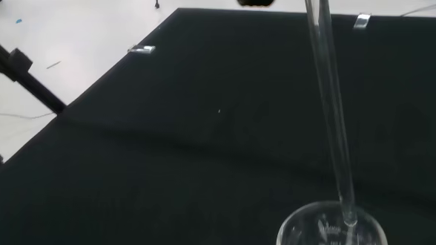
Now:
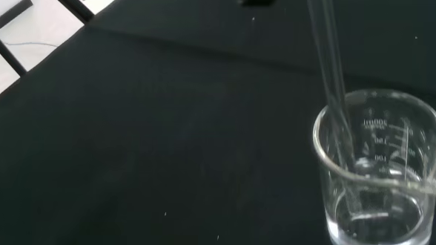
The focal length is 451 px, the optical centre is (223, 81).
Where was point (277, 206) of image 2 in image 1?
out of view
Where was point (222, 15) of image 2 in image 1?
[190, 107]
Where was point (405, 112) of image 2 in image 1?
[353, 223]
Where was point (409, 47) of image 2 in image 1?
[358, 141]
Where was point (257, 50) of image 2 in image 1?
[223, 143]
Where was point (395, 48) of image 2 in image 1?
[346, 143]
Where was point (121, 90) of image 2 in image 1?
[93, 186]
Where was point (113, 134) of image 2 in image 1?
[86, 234]
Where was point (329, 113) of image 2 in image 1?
[289, 225]
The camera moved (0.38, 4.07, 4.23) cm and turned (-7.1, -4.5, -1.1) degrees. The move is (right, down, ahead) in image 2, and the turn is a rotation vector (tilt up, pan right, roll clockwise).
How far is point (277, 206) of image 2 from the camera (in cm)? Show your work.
In image 1: out of view, so can't triangulate
Depth by eye ~ 33.7 cm
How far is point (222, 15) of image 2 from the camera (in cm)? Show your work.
In image 1: (190, 107)
Lens distortion: small
Without the rotation = (190, 107) rotated by (7.1, 4.5, 1.1) degrees = (226, 51)
Parallax in y = 51 - 15 = 36 px
Pixels from centre = 51 - 81 = -30 px
Depth = (focal length * move down - pixels from centre * move ahead) / parallax = (451 * 4.07 - (-30) * 4.23) / 36 = (1835.57 - (-126.9)) / 36 = 1962.47 / 36 = 54.5 cm
